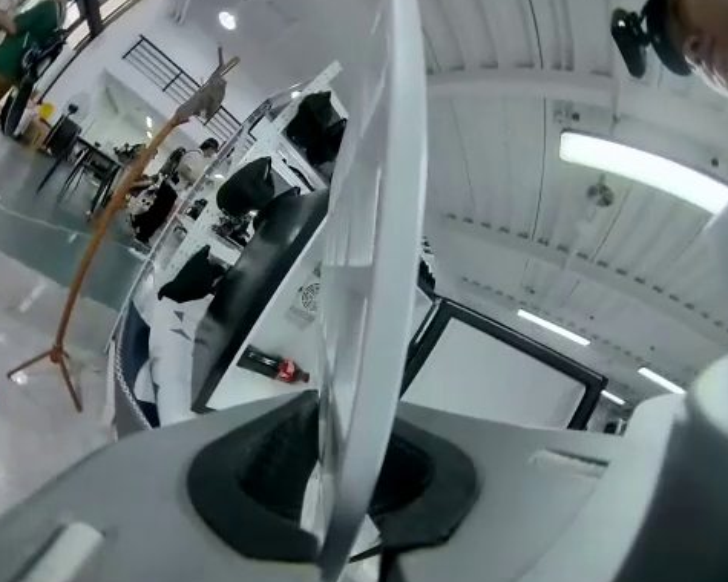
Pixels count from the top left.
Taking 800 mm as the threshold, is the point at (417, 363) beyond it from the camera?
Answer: no
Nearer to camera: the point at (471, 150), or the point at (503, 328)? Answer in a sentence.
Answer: The point at (503, 328) is nearer the lens.
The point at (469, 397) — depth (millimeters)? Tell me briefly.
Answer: Depth: 482 mm.
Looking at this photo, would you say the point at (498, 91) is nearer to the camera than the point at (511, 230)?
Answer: yes
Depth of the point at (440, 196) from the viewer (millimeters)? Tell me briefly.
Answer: 2904 mm from the camera.
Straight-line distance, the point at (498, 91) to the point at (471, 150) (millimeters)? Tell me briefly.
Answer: Around 874 mm.
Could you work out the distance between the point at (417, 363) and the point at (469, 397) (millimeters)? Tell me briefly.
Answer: About 140 mm.
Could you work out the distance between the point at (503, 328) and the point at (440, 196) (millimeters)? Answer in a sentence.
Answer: I get 2836 mm.
